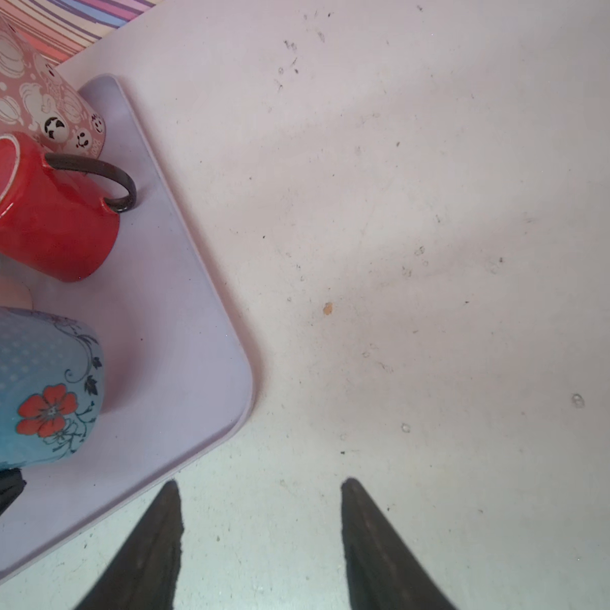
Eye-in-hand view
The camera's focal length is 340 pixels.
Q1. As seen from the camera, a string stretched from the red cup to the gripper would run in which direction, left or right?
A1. right

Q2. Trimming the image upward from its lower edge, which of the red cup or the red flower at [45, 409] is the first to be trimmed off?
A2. the red flower

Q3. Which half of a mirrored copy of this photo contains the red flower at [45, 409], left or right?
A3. right

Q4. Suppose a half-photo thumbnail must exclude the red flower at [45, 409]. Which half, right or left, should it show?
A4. right

